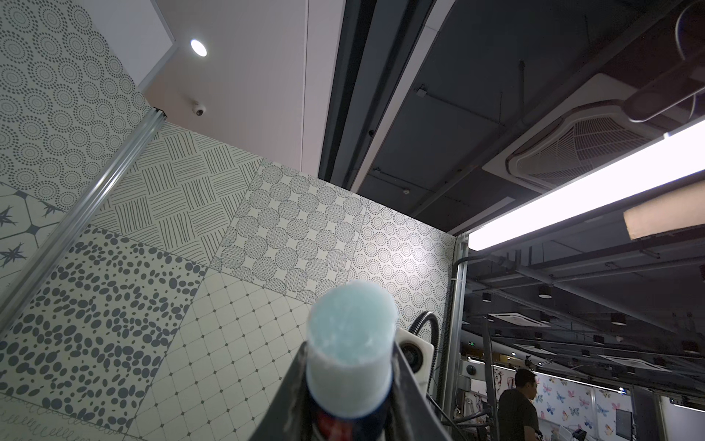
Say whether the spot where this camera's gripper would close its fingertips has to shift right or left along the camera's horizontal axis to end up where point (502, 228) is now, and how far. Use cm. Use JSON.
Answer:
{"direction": "right", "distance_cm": 39.4}

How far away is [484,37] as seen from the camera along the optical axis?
1952mm

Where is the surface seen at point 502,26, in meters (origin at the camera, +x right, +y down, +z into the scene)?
(1.158, -1.310, 1.841)

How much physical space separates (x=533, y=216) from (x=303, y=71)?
190.9cm

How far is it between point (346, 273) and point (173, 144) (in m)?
0.639

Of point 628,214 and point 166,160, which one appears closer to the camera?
point 628,214

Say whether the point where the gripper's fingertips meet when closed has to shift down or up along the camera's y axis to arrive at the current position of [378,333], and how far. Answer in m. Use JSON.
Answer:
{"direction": "up", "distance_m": 0.022}

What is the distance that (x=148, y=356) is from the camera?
0.558 meters

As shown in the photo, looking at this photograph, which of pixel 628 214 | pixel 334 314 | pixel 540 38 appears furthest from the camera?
pixel 540 38

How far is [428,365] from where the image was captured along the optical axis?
0.193 m

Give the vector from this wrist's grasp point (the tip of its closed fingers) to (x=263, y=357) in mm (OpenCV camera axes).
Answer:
(-205, 272, 504)

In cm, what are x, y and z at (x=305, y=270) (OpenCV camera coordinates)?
(-11.8, 14.6, 68.9)

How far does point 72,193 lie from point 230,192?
0.352 m

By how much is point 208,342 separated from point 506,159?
2.304 metres

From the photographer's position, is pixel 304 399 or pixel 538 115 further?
pixel 538 115

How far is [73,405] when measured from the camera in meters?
0.507

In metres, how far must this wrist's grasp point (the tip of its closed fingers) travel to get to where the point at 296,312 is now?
0.600

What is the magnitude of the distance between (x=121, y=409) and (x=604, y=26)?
109.05 inches

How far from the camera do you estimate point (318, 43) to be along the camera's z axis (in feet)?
5.652

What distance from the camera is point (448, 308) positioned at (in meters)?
0.733

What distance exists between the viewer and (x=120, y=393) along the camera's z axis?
52.7 centimetres

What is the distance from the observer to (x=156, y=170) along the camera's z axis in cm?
71.4

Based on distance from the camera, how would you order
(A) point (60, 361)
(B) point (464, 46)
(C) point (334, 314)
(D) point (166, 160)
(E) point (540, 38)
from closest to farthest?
(C) point (334, 314)
(A) point (60, 361)
(D) point (166, 160)
(E) point (540, 38)
(B) point (464, 46)

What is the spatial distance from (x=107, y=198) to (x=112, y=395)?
449 millimetres

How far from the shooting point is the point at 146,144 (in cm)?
73.6

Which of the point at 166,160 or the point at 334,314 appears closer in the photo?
the point at 334,314

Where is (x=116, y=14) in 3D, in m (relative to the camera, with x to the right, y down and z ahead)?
(-0.630, -0.512, 0.674)
